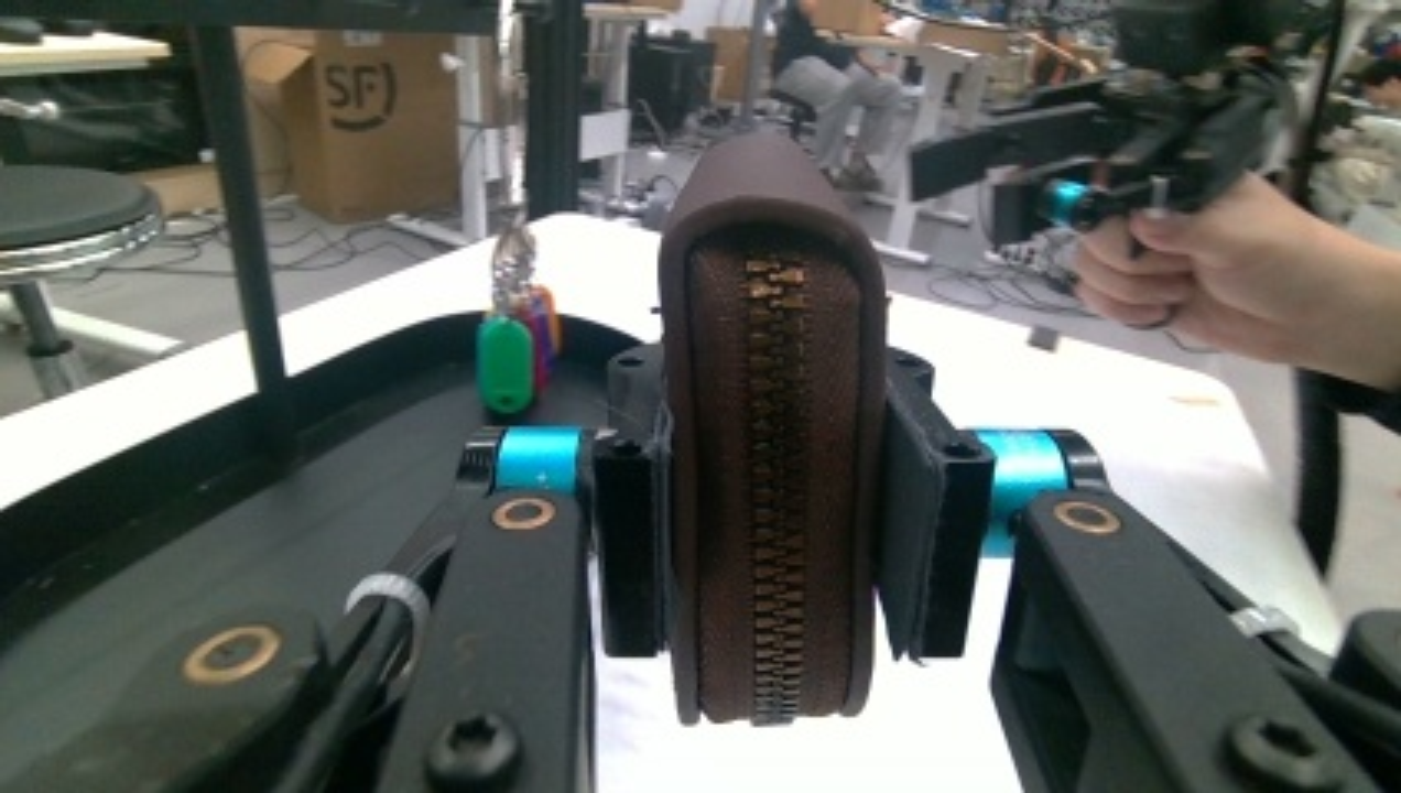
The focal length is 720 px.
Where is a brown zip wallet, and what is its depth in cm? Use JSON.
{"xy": [768, 431], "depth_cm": 8.7}
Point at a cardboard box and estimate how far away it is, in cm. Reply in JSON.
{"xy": [355, 113], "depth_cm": 204.6}
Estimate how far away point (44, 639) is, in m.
0.215
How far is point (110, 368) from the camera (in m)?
1.446
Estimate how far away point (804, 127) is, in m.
3.291
